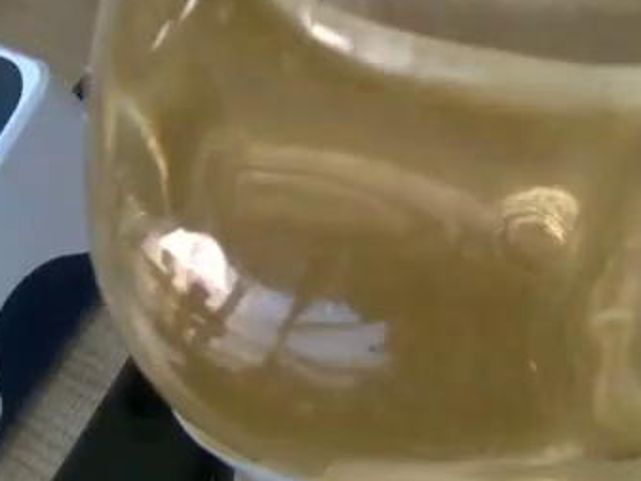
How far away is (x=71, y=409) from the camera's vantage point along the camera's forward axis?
0.615 feet

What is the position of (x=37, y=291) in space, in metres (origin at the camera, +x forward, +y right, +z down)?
(0.171, -0.076, 0.014)

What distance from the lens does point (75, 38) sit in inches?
10.07

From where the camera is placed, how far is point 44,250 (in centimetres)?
16.7

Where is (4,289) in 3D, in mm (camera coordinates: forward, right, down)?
(161, -79, 12)

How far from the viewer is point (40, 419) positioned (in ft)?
0.615

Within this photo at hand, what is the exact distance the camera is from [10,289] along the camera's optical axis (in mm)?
162

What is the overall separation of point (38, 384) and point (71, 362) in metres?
0.011

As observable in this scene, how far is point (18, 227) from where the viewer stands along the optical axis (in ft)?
0.516

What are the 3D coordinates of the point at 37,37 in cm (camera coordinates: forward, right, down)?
(26.0, -11.5, -8.3)

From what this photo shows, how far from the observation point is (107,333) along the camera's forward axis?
195 mm

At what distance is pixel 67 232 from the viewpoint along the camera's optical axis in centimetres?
17.2

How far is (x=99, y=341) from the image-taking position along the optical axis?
19.4 centimetres
